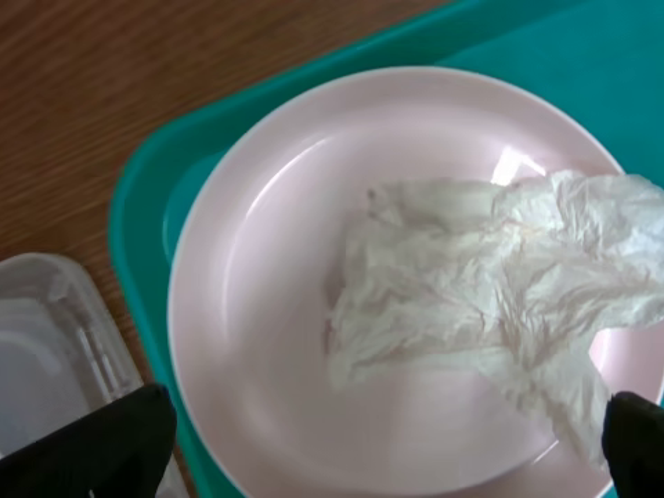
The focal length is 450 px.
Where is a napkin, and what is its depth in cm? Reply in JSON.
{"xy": [495, 270], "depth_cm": 18.4}
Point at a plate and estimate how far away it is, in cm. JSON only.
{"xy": [419, 433], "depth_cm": 18.9}
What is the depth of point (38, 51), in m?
0.204
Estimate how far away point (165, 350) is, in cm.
18.8
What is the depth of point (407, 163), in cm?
18.6
